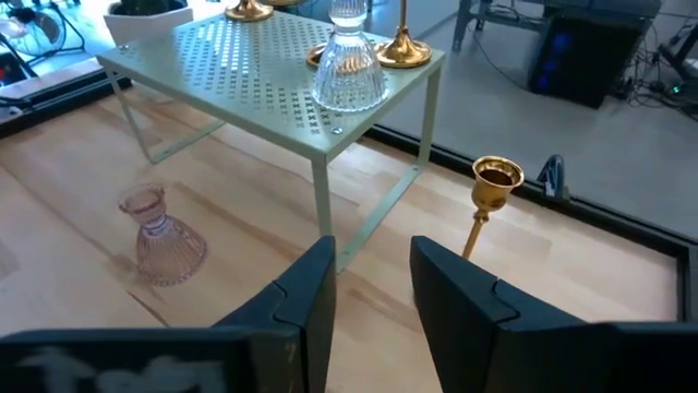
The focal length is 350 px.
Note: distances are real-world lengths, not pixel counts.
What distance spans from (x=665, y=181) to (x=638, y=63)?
1.11 metres

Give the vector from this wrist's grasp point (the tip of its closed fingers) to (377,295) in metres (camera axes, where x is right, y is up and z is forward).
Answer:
(0.019, -0.080, 0.237)

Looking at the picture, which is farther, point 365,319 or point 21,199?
point 21,199

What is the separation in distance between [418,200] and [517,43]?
10.280 feet

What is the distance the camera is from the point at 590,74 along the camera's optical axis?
2.15 meters

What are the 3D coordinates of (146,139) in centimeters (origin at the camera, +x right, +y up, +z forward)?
(-30.5, 8.4, 53.5)

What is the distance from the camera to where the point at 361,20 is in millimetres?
283

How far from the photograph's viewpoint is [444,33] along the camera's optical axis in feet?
10.31

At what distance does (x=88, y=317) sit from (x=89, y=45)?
337.2 centimetres

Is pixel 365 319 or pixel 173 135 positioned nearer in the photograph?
pixel 365 319

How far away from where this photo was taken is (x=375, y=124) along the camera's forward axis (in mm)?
532

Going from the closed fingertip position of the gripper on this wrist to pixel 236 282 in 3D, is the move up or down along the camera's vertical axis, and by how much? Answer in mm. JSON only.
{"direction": "down", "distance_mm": 69}

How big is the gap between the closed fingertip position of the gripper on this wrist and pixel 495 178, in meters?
0.17

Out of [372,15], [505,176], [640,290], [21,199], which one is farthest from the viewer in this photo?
[372,15]

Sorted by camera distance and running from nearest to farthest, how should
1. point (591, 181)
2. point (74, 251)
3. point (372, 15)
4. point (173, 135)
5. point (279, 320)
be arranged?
point (279, 320)
point (74, 251)
point (173, 135)
point (591, 181)
point (372, 15)

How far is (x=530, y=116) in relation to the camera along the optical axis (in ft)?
7.17

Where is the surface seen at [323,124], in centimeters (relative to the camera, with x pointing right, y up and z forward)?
(-2.0, 5.6, 28.8)

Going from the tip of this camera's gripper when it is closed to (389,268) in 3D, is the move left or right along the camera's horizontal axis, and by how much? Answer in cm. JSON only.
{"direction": "right", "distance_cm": 3.3}

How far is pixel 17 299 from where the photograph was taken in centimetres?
33.8

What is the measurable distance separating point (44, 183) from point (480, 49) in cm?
311.3

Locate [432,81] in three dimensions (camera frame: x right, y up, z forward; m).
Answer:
(0.102, 0.136, 0.424)

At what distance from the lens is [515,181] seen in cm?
23.6

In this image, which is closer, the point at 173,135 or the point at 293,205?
the point at 293,205

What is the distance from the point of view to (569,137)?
202.2 centimetres

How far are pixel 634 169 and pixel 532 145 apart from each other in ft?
1.63

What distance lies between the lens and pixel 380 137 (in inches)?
20.73

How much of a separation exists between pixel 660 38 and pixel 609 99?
86.7 centimetres
